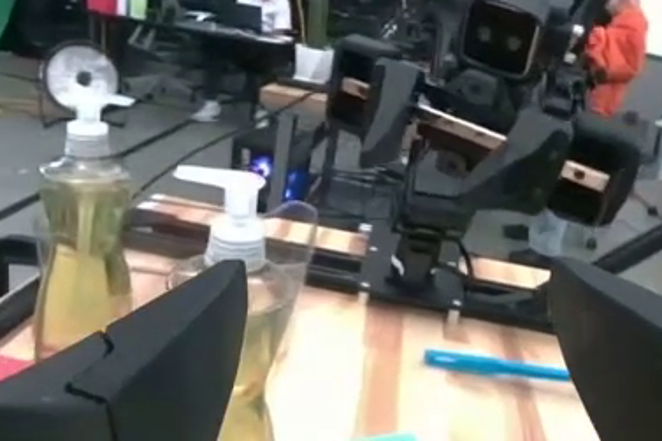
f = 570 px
Work out how far the gripper fingertips are from the bottle at pixel [86, 181].
(A) 0.332 metres
(B) 0.162 metres
A
